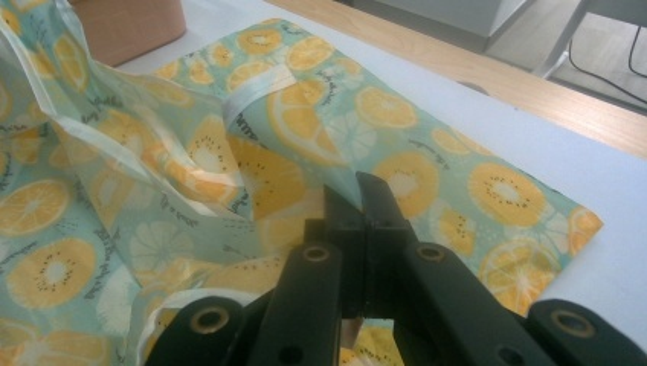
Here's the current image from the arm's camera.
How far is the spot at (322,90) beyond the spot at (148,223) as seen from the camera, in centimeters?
9.4 centimetres

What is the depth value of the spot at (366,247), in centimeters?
8.0 centimetres

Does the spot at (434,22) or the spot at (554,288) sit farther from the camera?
The spot at (434,22)

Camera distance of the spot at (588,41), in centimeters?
150.7 centimetres

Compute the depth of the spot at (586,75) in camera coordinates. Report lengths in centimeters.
136.0 centimetres

